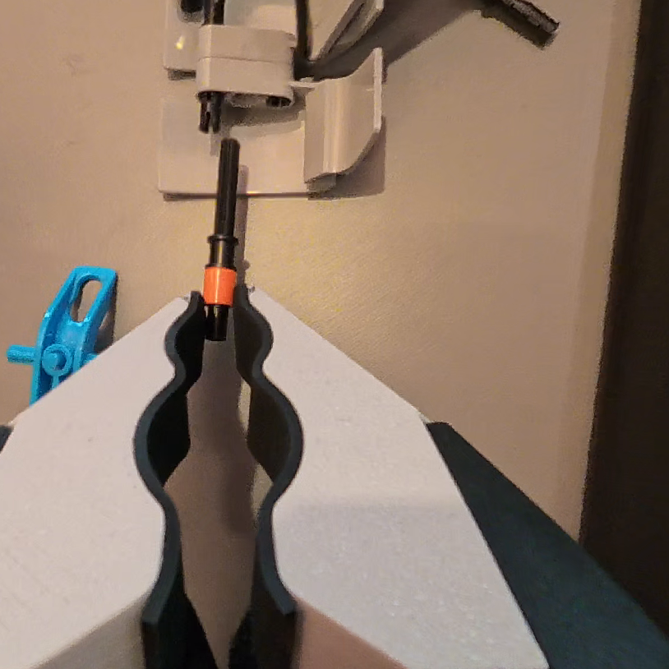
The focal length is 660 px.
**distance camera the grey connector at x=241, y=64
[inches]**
around 6.1 inches

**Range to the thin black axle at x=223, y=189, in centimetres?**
around 15.2 centimetres

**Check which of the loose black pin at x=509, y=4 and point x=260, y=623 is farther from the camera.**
the loose black pin at x=509, y=4

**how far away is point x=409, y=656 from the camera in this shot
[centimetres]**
around 6.5 centimetres

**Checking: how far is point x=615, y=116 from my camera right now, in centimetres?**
around 16.8 centimetres

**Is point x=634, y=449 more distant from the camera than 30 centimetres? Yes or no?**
no

